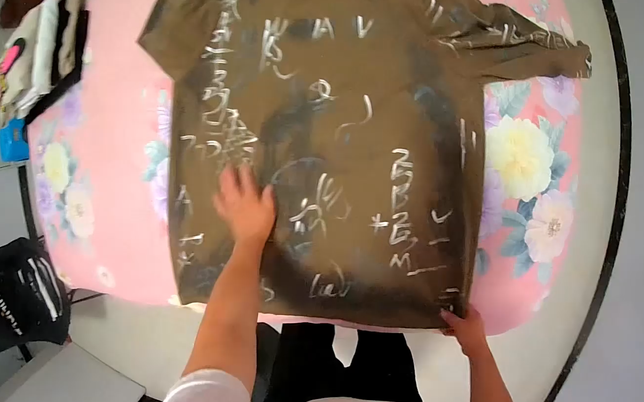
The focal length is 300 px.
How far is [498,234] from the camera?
50.7 cm

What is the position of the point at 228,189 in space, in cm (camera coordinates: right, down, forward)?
(-17.4, -2.4, 55.0)

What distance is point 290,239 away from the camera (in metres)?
0.570

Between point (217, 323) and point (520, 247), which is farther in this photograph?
point (520, 247)

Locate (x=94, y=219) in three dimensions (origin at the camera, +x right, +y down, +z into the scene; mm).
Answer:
(-602, 31, 633)

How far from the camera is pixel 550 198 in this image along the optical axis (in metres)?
0.467

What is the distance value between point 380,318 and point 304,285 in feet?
0.566

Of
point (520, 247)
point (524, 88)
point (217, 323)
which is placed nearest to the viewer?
point (217, 323)

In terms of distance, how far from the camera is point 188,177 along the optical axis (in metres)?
0.572

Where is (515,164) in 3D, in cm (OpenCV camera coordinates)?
(35.9, -7.8, 47.5)

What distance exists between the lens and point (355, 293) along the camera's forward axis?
1.872 ft

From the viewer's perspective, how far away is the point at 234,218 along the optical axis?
0.549m

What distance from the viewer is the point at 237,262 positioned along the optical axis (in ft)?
1.439

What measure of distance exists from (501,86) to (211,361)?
2.053 feet

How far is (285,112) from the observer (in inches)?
20.98

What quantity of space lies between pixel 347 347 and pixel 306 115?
58.6 centimetres

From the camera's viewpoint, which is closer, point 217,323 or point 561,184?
point 217,323

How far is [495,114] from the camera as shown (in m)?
0.465

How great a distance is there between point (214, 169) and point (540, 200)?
639 mm

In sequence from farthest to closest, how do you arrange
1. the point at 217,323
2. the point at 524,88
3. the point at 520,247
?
1. the point at 520,247
2. the point at 524,88
3. the point at 217,323

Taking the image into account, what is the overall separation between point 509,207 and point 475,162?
0.115 m

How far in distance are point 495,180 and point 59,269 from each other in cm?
131.7
